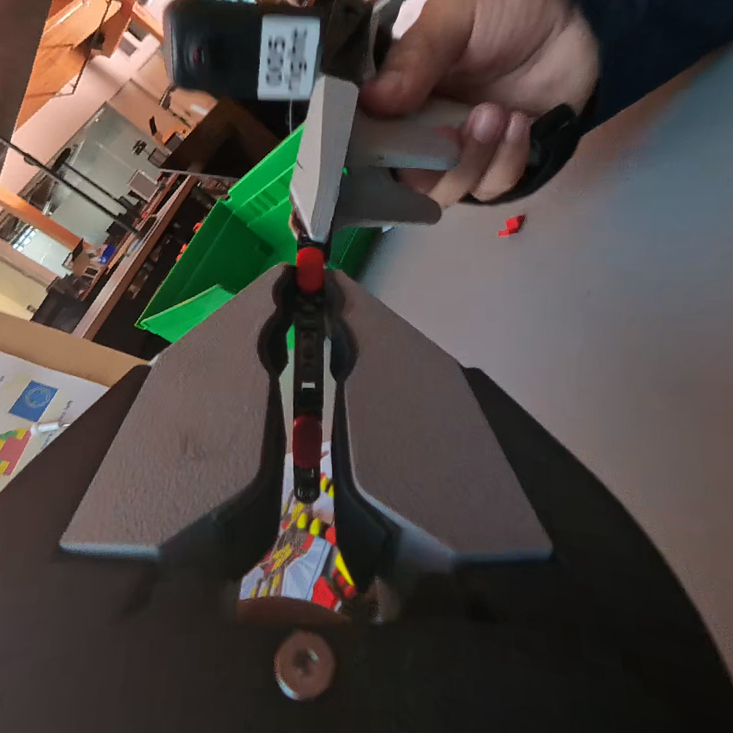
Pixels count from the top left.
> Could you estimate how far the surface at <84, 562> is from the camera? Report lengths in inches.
Around 2.4 inches.
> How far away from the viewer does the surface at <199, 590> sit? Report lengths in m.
That's 0.061 meters.
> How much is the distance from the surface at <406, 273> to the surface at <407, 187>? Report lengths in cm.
I'd say 16.6 centimeters.
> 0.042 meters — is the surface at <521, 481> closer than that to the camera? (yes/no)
No.
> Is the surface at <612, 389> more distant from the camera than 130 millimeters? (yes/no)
Yes.
